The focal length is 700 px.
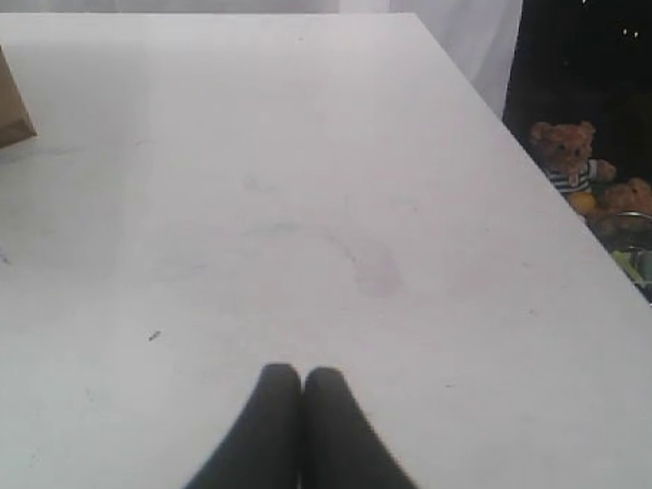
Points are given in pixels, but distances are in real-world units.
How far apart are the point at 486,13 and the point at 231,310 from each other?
55.3cm

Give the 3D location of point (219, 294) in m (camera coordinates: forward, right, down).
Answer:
(0.354, -0.053, 0.025)

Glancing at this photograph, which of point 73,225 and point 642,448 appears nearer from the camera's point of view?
point 642,448

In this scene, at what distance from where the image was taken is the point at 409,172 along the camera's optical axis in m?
0.45

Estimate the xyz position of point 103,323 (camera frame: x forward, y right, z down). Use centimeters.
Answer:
(33.6, -10.6, 3.8)

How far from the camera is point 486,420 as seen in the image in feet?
0.98

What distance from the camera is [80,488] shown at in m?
0.27

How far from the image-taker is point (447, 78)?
568mm

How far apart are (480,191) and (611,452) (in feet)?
0.62

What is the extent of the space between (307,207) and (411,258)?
0.240 feet

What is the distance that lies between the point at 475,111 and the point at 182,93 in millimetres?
218

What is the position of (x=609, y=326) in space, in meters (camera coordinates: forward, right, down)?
(0.348, 0.136, 0.039)

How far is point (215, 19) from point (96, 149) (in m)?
0.25

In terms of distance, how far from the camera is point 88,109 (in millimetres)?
499

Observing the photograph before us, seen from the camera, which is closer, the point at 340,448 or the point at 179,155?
the point at 340,448

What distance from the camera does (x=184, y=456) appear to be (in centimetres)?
28.0

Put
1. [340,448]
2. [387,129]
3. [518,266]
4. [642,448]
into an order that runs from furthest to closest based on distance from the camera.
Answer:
[387,129]
[518,266]
[642,448]
[340,448]

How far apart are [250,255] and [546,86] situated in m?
1.04

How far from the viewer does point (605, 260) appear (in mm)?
390

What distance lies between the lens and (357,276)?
1.215 ft

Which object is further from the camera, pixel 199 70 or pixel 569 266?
pixel 199 70

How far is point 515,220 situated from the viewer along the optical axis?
41.5 centimetres

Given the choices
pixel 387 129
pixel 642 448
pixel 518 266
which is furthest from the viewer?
pixel 387 129
